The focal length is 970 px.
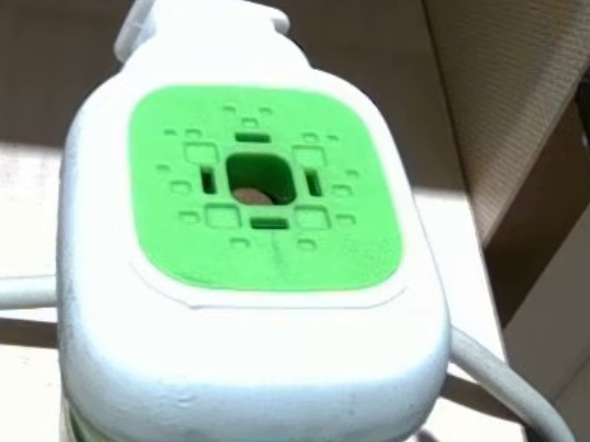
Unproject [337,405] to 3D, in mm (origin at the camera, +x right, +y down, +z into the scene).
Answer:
(4, 20, 115)

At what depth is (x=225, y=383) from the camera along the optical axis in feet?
0.36

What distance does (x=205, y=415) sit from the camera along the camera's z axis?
0.11 metres

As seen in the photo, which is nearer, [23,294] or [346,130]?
[346,130]

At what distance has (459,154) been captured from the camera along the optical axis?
10.09 inches

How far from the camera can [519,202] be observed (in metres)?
0.22

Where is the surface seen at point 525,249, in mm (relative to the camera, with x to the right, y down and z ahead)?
(51, 6, 236)

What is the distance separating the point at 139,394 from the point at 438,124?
164 mm

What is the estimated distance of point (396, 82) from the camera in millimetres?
266

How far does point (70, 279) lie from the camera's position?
117mm

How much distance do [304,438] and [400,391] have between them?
0.01 metres

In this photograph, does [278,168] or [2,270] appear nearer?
[278,168]

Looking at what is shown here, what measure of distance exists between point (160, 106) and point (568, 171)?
0.370 ft

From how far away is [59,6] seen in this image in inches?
10.08

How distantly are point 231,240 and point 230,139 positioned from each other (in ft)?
0.06

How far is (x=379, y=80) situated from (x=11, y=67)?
97 millimetres

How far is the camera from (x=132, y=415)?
111 millimetres

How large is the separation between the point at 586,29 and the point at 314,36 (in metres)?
0.09

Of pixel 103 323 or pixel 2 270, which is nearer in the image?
pixel 103 323

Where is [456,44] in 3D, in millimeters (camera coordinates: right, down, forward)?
(42, -47, 265)

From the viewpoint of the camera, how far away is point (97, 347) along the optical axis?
11.2 cm
